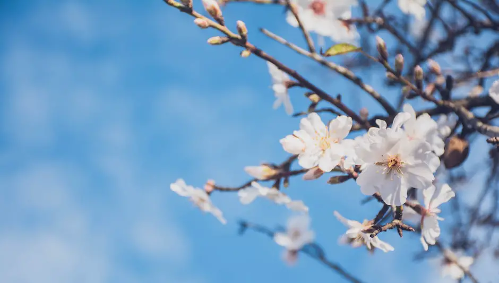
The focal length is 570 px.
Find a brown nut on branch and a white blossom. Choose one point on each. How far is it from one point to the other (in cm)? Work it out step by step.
Brown nut on branch: at (455, 152), depth ~ 29.3 cm
White blossom: at (394, 162), depth ~ 25.2 cm
Offset across the image ~ 4.2 cm
Depth offset = 29.3 - 25.2 = 4.1 cm
Total distance = sqrt(offset across the image**2 + depth offset**2) = sqrt(4.2**2 + 4.1**2) = 5.9 cm
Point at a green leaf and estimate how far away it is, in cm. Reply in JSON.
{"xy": [340, 49], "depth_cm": 27.8}
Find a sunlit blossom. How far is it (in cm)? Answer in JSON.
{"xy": [197, 198], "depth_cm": 35.5}
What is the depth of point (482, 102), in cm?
29.8
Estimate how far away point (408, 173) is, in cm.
24.8
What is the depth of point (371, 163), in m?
0.24
